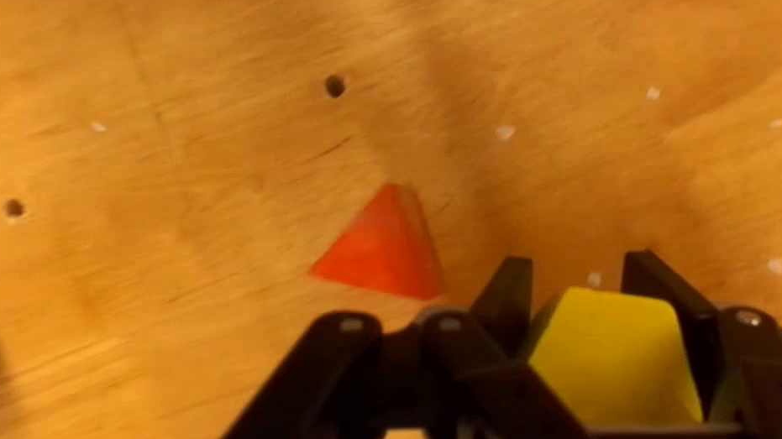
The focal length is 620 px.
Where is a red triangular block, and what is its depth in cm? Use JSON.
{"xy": [380, 258], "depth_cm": 22.6}
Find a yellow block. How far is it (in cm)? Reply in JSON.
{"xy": [607, 357], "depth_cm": 13.1}
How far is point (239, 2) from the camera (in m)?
0.272
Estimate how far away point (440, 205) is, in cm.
26.5
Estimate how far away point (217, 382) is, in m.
0.275
